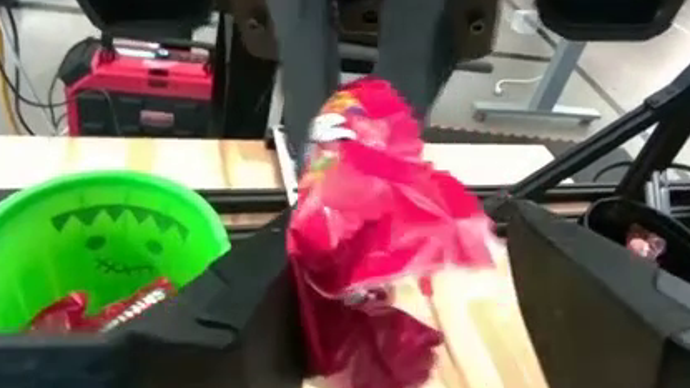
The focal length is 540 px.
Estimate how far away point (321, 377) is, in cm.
8.6
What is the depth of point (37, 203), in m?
0.39
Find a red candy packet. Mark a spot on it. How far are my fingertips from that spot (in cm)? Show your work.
Where the fingertips would meet: at (418, 222), depth: about 11.0 cm
Red candy packet: at (388, 220), depth: about 8.0 cm
Forward = object depth - fingertip depth = 8.0 - 11.0 = -3.0 cm
Right of the fingertips: about -0.7 cm
Down from the fingertips: about -0.5 cm
Distance = sqrt(forward^2 + right^2 + down^2) = sqrt((-3.0)^2 + (-0.7)^2 + (-0.5)^2) = 3.1 cm
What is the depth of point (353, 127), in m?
0.10
